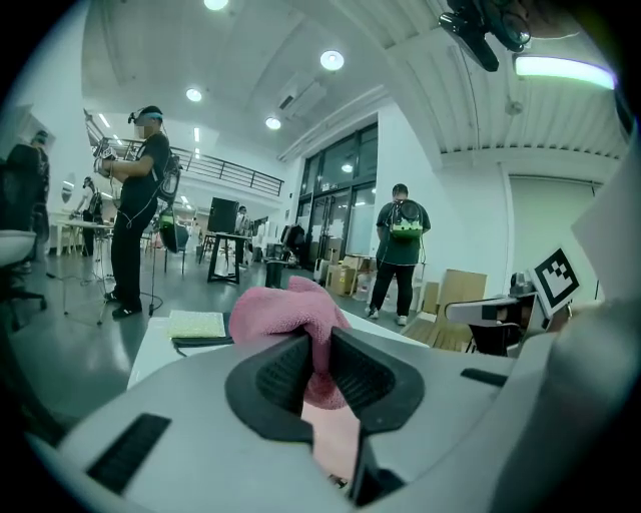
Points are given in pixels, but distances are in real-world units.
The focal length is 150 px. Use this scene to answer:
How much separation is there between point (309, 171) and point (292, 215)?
6.341 ft

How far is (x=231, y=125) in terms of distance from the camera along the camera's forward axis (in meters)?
4.048

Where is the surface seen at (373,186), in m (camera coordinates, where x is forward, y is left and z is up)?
(3.494, -1.366, 1.667)

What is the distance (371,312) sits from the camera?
1.715m

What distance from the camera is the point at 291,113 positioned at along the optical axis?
4.006m

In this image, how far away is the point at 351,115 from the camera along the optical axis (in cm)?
360.5

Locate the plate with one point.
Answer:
(336, 441)

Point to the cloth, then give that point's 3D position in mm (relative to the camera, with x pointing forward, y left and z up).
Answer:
(284, 312), at (93, 22, -38)

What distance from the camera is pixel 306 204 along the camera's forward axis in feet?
17.900

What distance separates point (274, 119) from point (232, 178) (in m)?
2.559

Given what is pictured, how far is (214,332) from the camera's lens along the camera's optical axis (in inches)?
10.97

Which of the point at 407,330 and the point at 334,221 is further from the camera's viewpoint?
the point at 334,221

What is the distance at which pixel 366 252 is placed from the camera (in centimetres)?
346.1

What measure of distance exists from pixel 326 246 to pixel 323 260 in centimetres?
150.0

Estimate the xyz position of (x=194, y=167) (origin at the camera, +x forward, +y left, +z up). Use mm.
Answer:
(3829, 4108, 2861)

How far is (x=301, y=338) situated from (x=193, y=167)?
20.527 feet

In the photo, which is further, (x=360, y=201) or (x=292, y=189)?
(x=292, y=189)

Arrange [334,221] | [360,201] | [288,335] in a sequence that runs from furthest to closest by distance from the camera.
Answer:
[334,221]
[360,201]
[288,335]

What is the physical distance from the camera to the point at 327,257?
14.409 feet
